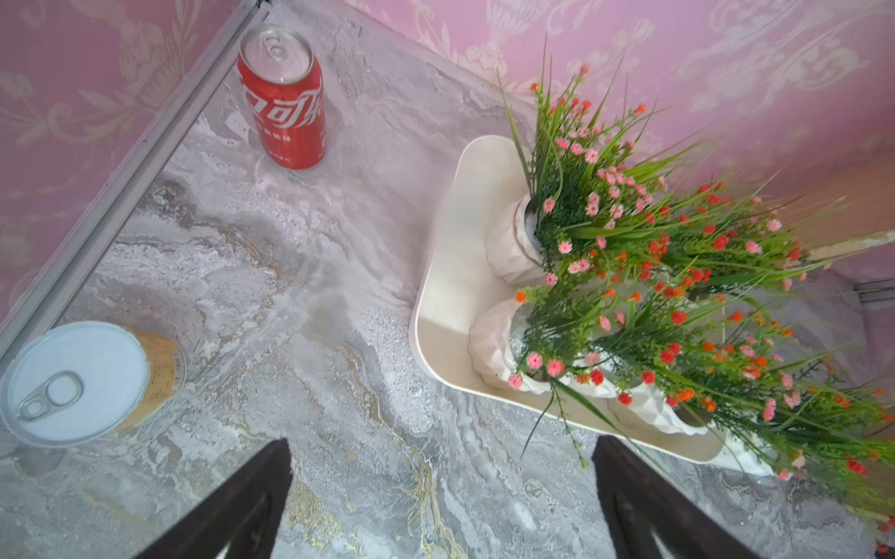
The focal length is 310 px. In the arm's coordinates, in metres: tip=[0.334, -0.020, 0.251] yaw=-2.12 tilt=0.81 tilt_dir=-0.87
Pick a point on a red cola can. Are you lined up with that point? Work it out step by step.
Red cola can: at (285, 106)
Spot straight below the gripper: (369, 397)
Error right in the picture ≈ -0.090 m
Error up in the picture ≈ 0.219 m
Picture right, in the arm's axes = (cos(yaw), sin(yaw)) = (cos(-2.12), sin(-2.12)) = (-0.522, -0.853)
Picture up, in the arm's axes = (-sin(yaw), cos(yaw)) = (0.853, -0.522)
Move = error right · picture right + error up · picture up = -0.090 · (-0.522, -0.853) + 0.219 · (0.853, -0.522) = (0.234, -0.038) m
Goal = tip + move = (0.334, -0.020) + (0.234, -0.038) = (0.568, -0.058) m
Length of the move = √(0.234² + (-0.038)²) = 0.237 m
Lined up (within 0.02 m)? 0.237 ≥ 0.02, so no
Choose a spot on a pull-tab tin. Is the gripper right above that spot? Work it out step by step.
Pull-tab tin: at (82, 382)
Spot straight below the gripper: (369, 397)
Error right in the picture ≈ -0.193 m
Error up in the picture ≈ 0.017 m
Picture right, in the arm's axes = (cos(yaw), sin(yaw)) = (cos(-2.12), sin(-2.12)) = (-0.522, -0.853)
Picture up, in the arm's axes = (-sin(yaw), cos(yaw)) = (0.853, -0.522)
Move = error right · picture right + error up · picture up = -0.193 · (-0.522, -0.853) + 0.017 · (0.853, -0.522) = (0.115, 0.156) m
Goal = tip + move = (0.334, -0.020) + (0.115, 0.156) = (0.449, 0.136) m
Length of the move = √(0.115² + 0.156²) = 0.194 m
Lined up (within 0.02 m)? 0.194 ≥ 0.02, so no
